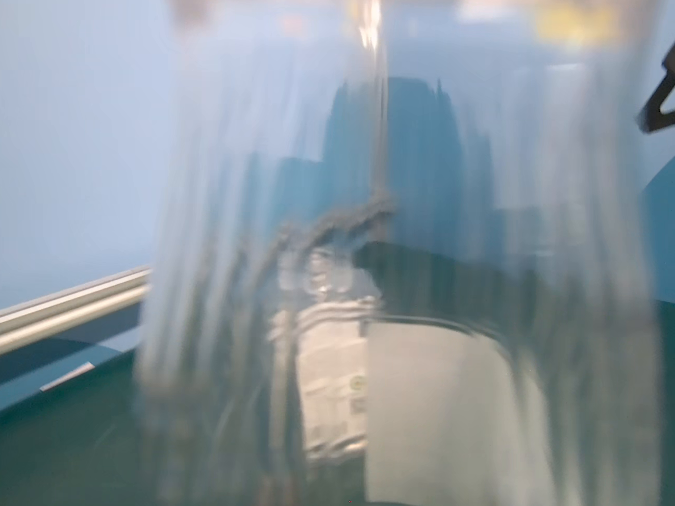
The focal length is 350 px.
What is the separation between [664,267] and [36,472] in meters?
0.73

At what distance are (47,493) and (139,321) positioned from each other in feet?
0.70

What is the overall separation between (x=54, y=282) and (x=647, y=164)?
73.1 cm

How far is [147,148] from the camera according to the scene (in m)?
0.45

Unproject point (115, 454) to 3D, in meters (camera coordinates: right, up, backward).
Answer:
(-0.178, -0.155, -0.312)

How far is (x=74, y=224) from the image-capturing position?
42.5 centimetres

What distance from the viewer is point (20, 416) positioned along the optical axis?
14.56 inches

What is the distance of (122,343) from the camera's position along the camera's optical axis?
1.537 feet

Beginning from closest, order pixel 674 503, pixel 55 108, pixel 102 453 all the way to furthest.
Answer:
pixel 674 503 → pixel 102 453 → pixel 55 108

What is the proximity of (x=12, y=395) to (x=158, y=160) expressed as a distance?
267 millimetres

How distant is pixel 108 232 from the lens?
0.45 meters

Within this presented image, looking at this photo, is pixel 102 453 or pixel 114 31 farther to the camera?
pixel 114 31

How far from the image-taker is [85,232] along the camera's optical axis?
43.3 centimetres

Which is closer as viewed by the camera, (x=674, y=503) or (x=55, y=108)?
(x=674, y=503)

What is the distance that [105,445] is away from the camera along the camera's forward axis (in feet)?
1.05

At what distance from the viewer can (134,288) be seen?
0.45 metres

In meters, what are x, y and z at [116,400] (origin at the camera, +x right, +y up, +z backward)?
(-0.209, -0.135, -0.373)

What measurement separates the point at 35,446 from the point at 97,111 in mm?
300

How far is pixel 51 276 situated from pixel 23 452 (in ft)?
0.54

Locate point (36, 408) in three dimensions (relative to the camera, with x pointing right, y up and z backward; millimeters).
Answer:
(-278, -139, -375)

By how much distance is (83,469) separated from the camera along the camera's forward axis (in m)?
0.30

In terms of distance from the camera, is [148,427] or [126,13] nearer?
[148,427]

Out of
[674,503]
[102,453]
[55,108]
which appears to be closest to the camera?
[674,503]
